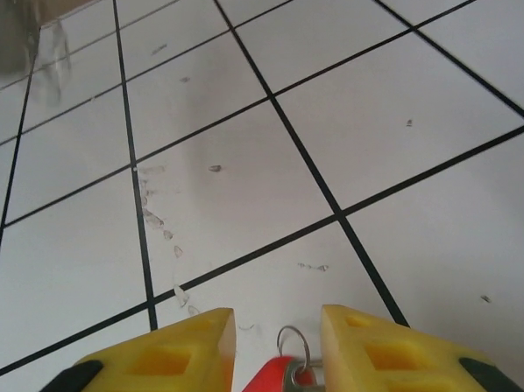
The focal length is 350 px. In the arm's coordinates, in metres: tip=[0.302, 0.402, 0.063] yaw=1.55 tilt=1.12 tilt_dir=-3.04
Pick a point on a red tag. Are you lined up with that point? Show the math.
Red tag: pixel (265, 389)
Where the gripper would land, going straight down: (309, 361)
Error right in the image ≈ -0.017 m
Error up in the image ≈ -0.009 m
Image right, in the arm's axes = (cos(yaw), sin(yaw)) = (cos(1.55), sin(1.55)) = (0.021, 1.000)
Image up, in the arm's axes = (-sin(yaw), cos(yaw)) = (-1.000, 0.021)
Move = error right · image right + error up · image up = -0.017 · (0.021, 1.000) + (-0.009) · (-1.000, 0.021) = (0.009, -0.017) m
Goal = tip + move = (0.302, 0.402) + (0.009, -0.017) = (0.311, 0.385) m
Distance to move = √(0.009² + (-0.017)²) = 0.019 m
Lined up (within 0.02 m)? 0.019 < 0.02, so yes
